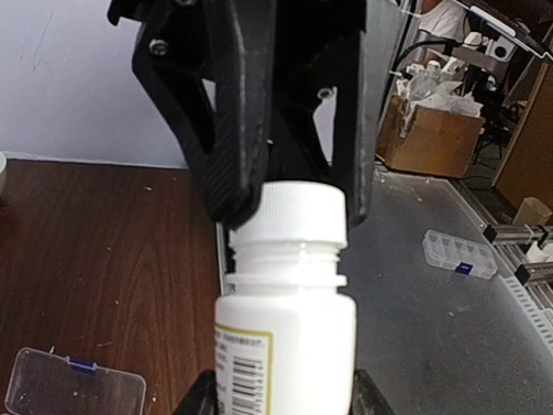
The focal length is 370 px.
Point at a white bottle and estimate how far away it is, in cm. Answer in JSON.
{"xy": [285, 326], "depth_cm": 6.9}
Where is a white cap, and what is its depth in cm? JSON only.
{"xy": [297, 210], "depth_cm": 7.5}
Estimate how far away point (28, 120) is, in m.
0.57
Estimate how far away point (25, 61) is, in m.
0.52
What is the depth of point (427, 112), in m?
0.70
